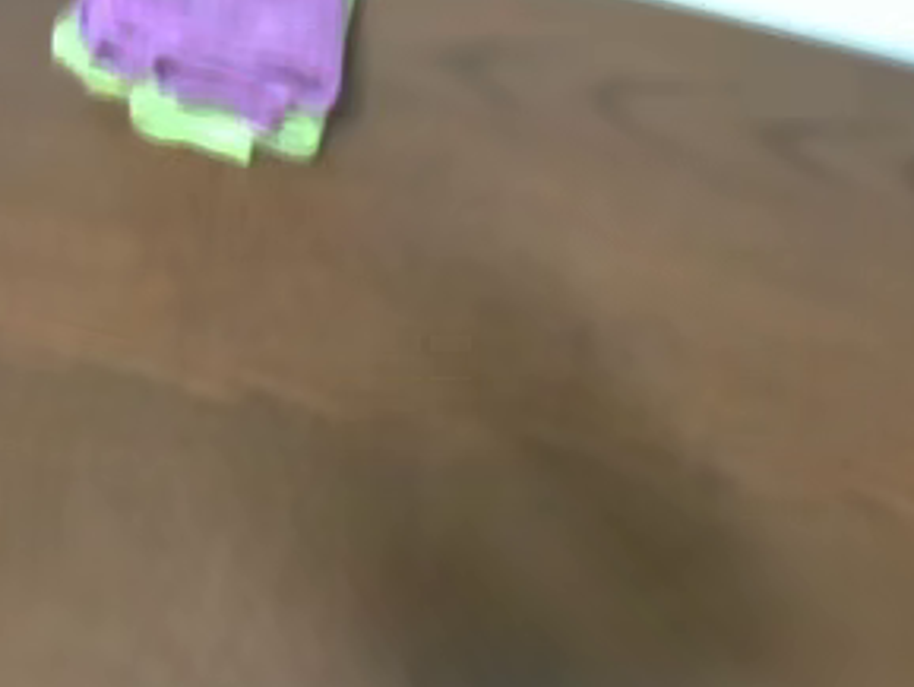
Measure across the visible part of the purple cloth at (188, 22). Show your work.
Actual span ≈ 12.5 cm
Opposite edges: (83, 22), (346, 22)
Span in the image = 346 - 83 = 263 px
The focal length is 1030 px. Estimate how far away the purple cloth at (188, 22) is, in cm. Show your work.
Distance from the camera = focal length · actual span / span in the image = 1030 · 12.5 / 263 = 49.0 cm
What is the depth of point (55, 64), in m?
0.549
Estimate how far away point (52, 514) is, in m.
0.441
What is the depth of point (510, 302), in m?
0.535
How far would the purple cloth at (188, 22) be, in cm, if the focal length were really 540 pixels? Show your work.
Distance from the camera = focal length · actual span / span in the image = 540 · 12.5 / 263 = 25.7 cm
